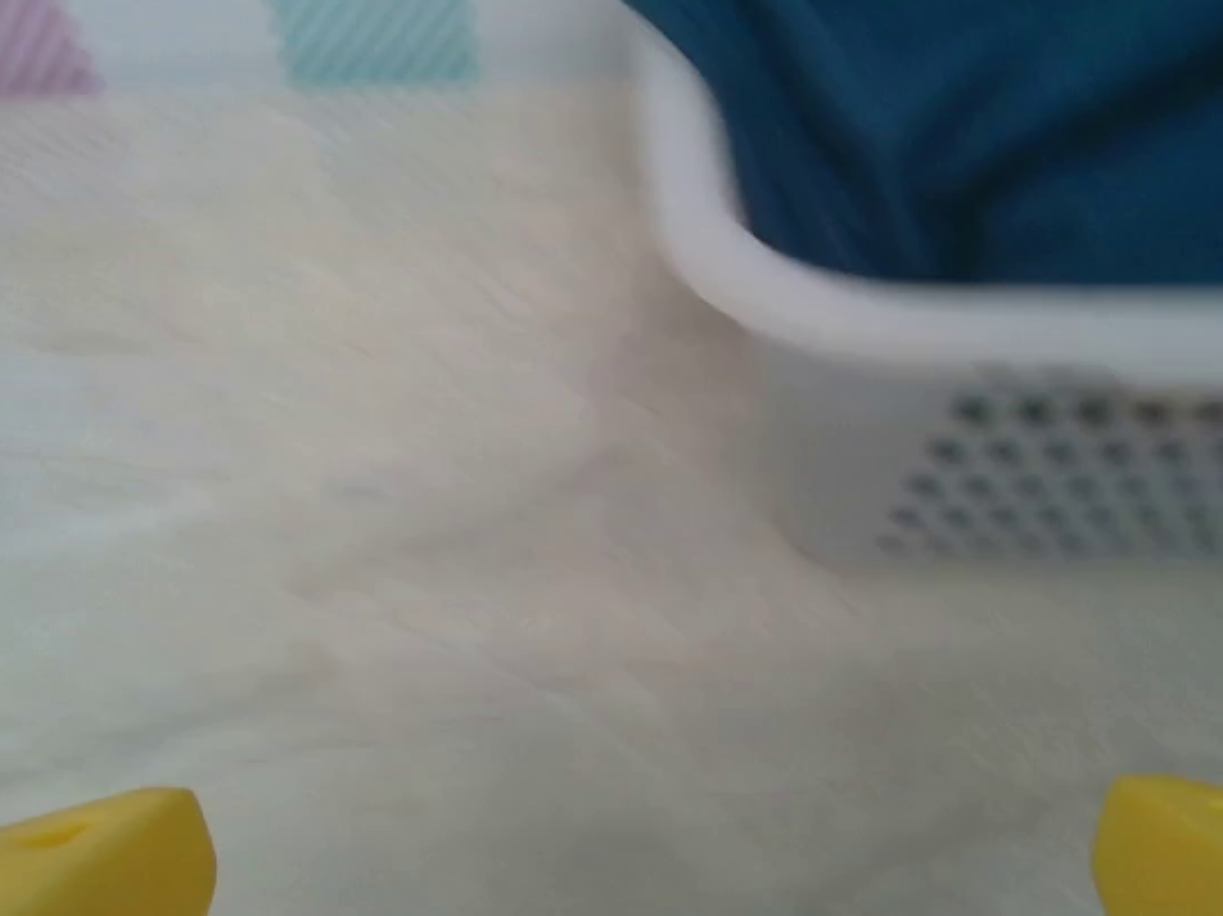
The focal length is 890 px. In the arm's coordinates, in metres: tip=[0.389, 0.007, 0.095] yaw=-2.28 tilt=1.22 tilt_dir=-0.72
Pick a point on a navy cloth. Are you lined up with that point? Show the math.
Navy cloth: at (1059, 118)
Going straight down, the gripper lands: below the image
Error right in the image ≈ 0.078 m
Error up in the image ≈ 0.127 m
Image right, in the arm's axes = (cos(yaw), sin(yaw)) = (cos(-2.28), sin(-2.28)) = (-0.651, -0.759)
Image up, in the arm's axes = (-sin(yaw), cos(yaw)) = (0.759, -0.651)
Move = error right × image right + error up × image up = 0.078 × (-0.651, -0.759) + 0.127 × (0.759, -0.651) = (0.046, -0.142) m
New position = tip + move = (0.389, 0.007) + (0.046, -0.142) = (0.435, -0.135) m
Length of the move = √(0.046² + (-0.142)²) = 0.149 m
Lined up (within 0.02 m)? 0.149 ≥ 0.02, so no
